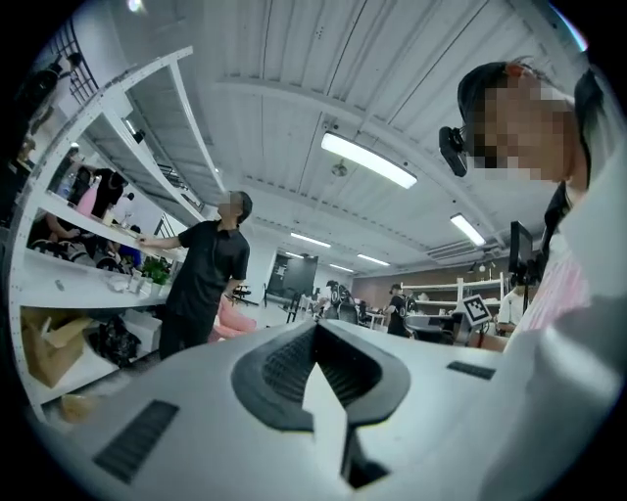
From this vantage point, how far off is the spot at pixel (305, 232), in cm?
The spot at pixel (305, 232) sits about 474.9 centimeters away.
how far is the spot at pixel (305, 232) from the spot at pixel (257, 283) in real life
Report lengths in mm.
Approximately 2512 millimeters.
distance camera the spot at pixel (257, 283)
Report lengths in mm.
5005 millimeters from the camera.
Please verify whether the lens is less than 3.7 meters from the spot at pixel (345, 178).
yes
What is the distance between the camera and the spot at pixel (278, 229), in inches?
Roughly 181.6 inches.
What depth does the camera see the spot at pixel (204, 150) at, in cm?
It's 86.8 centimeters away.
